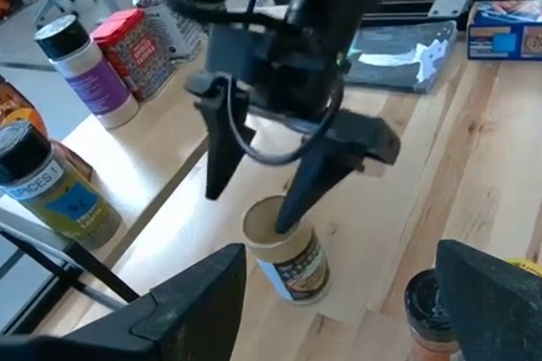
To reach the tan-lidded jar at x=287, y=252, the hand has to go left.
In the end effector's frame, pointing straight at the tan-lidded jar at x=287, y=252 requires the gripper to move down.
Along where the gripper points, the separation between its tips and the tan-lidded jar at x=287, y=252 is 0.200 m.
